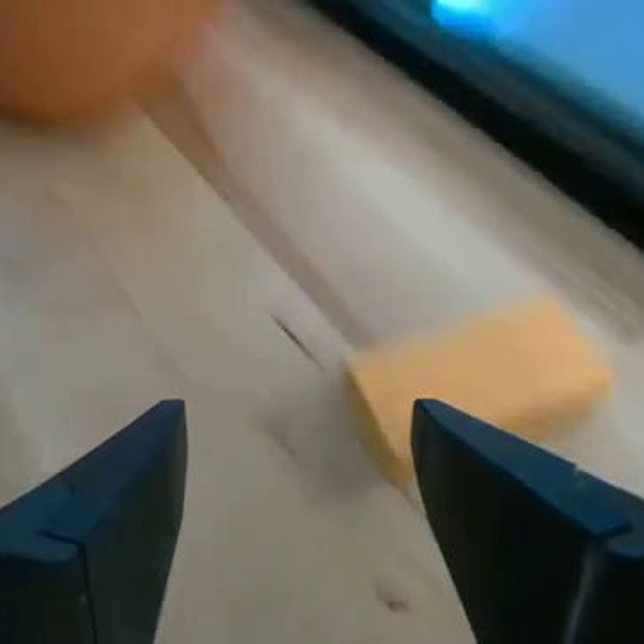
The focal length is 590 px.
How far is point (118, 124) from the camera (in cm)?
22.9
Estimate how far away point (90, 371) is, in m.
0.165
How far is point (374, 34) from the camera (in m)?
0.250
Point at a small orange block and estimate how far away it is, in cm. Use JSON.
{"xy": [485, 399], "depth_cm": 14.0}
